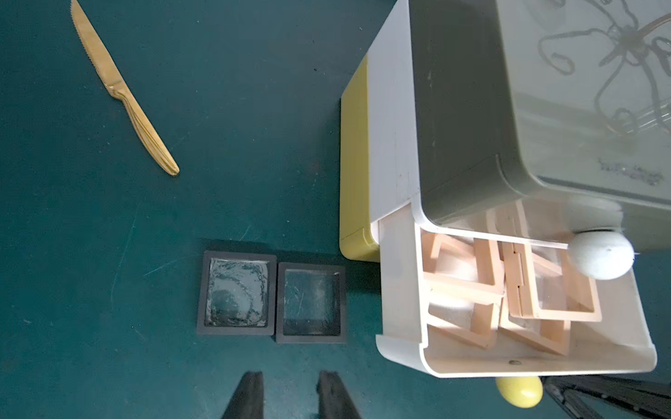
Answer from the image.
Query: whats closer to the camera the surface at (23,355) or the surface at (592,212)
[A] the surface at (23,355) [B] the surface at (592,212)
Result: B
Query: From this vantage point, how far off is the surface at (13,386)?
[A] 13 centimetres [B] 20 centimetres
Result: B
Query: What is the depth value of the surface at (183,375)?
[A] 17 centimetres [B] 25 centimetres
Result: B
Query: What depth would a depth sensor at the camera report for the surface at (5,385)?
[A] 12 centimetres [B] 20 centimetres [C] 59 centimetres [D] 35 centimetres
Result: B
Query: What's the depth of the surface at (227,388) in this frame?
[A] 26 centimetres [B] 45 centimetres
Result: A
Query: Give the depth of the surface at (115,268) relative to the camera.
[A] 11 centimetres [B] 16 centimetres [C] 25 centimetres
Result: C
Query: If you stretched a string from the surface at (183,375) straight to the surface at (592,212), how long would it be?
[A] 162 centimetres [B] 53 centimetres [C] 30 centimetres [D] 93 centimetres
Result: C
